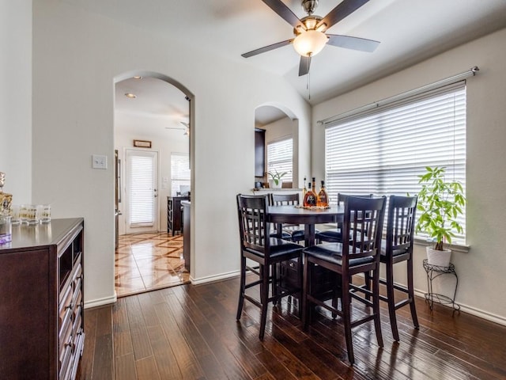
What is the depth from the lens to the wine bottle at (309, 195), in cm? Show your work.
Opposite edges: (310, 182), (309, 207)
True size parallel to the image plane ≈ 24.7 cm
Size in the image = √((310 − 309)² + (207 − 182)²) = 25 px
Focal length ≈ 250 px
Depth = focal length × true size ÷ size in the image = 250 × 24.7 ÷ 25 = 247.0 cm
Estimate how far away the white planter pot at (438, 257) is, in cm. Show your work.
Opposite edges: (426, 256), (451, 256)
True size parallel to the image plane ≈ 22.2 cm
Size in the image = 451 − 426 = 25 px
Depth = focal length × true size ÷ size in the image = 250 × 22.2 ÷ 25 = 222.0 cm
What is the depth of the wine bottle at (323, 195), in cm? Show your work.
Opposite edges: (322, 180), (324, 207)
True size parallel to the image plane ≈ 27.6 cm
Size in the image = √((324 − 322)² + (207 − 180)²) = 27 px
Depth = focal length × true size ÷ size in the image = 250 × 27.6 ÷ 27 = 255.6 cm
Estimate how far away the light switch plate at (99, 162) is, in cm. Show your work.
Opposite edges: (91, 162), (107, 162)
True size parallel to the image plane ≈ 14.7 cm
Size in the image = 107 − 91 = 16 px
Depth = focal length × true size ÷ size in the image = 250 × 14.7 ÷ 16 = 229.7 cm
